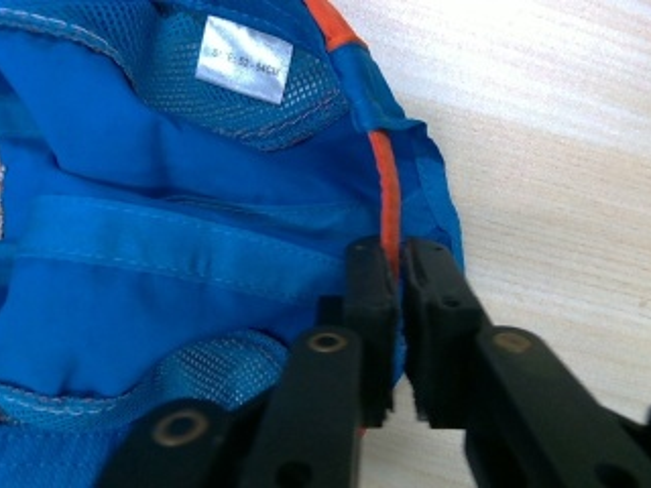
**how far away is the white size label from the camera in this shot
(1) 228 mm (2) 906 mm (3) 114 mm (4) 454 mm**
3

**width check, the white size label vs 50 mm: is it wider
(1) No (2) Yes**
1

